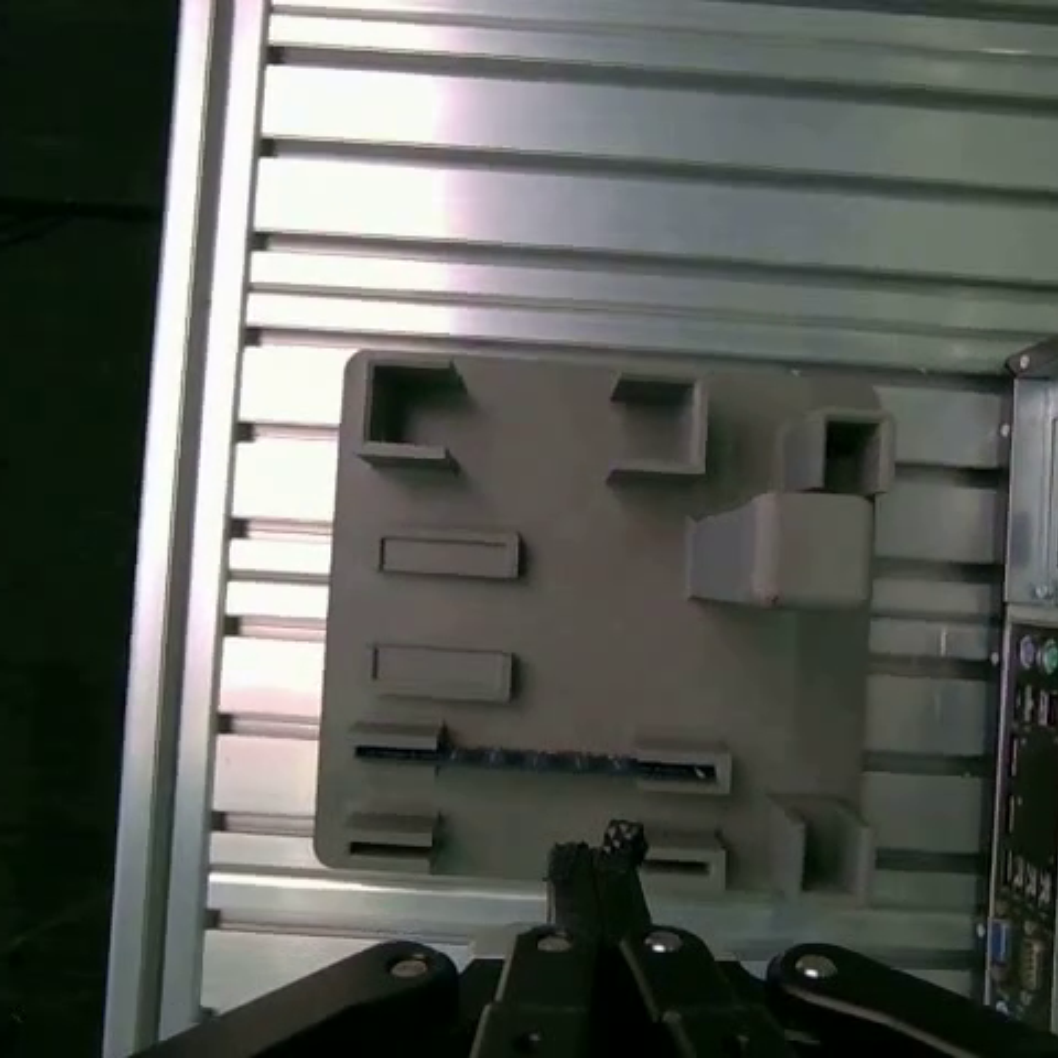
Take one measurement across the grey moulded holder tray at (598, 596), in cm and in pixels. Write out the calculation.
Physical size ≈ 21.7 cm
Edges: (328, 605), (865, 636)
Size in pixels = √((865 - 328)² + (636 - 605)²) = 538 px
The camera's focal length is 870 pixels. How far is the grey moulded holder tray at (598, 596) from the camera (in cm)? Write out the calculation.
Depth = focal length × physical size / size in pixels = 870 × 21.7 / 538 = 35.1 cm
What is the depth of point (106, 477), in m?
1.161
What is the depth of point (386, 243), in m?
0.361
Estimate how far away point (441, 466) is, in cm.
33.4
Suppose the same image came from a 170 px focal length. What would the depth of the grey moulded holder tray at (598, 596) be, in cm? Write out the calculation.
Depth = focal length × physical size / size in pixels = 170 × 21.7 / 538 = 6.9 cm
